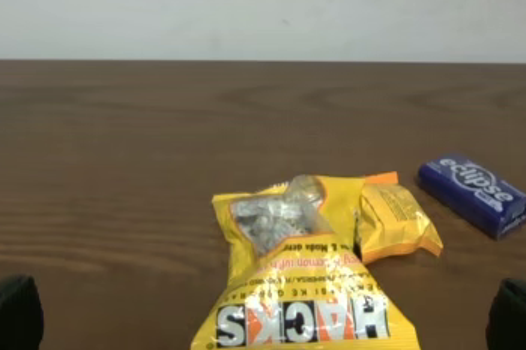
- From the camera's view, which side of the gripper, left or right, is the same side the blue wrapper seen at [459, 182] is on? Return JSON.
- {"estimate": "right"}
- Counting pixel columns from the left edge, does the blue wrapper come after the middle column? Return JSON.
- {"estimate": "yes"}
